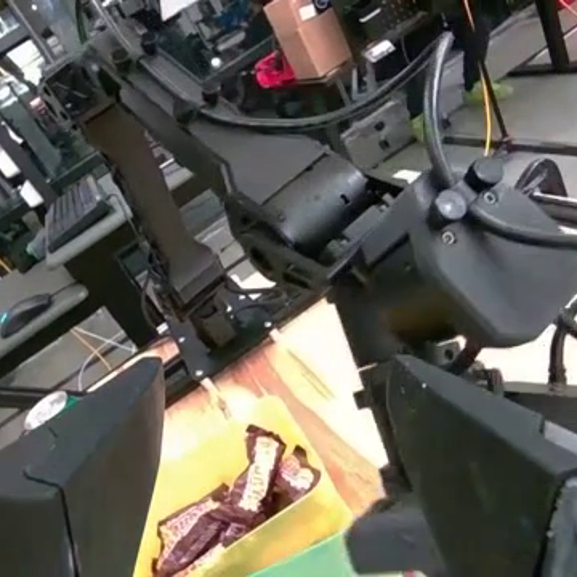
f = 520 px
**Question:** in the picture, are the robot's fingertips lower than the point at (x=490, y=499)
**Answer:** No.

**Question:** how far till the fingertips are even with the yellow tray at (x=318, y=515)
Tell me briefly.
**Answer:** Roughly 20.1 cm ahead of the tips.

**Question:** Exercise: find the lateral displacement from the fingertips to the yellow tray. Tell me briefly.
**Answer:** 5.1 cm right.

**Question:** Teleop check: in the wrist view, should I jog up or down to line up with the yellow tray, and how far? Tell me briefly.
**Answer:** Nudge it 23.4 cm down.

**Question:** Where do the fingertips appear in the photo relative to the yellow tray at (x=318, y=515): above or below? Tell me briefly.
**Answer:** In the photo, the fingertips are above the yellow tray at (x=318, y=515).

